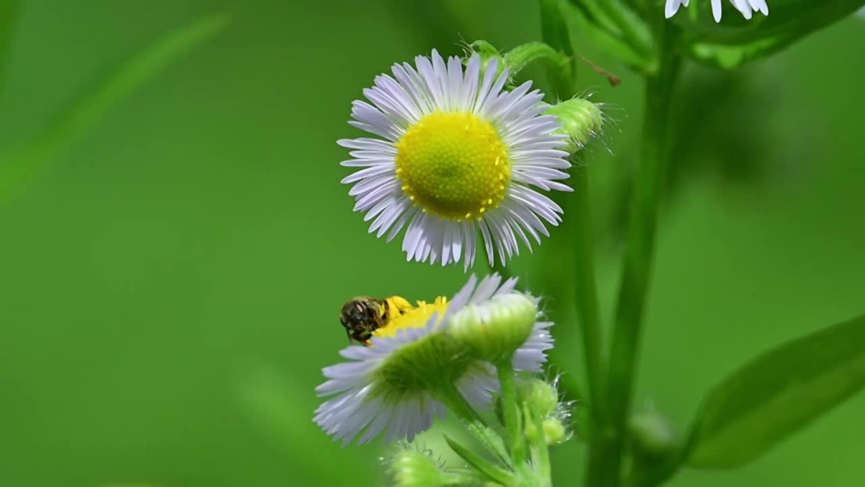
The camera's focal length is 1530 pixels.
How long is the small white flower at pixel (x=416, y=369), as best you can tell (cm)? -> About 1.7 cm.
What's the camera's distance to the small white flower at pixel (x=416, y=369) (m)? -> Somewhere near 0.104 m.
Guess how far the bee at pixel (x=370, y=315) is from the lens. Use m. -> Maybe 0.124 m.
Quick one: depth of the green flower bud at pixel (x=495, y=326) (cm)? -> The depth is 9.7 cm.
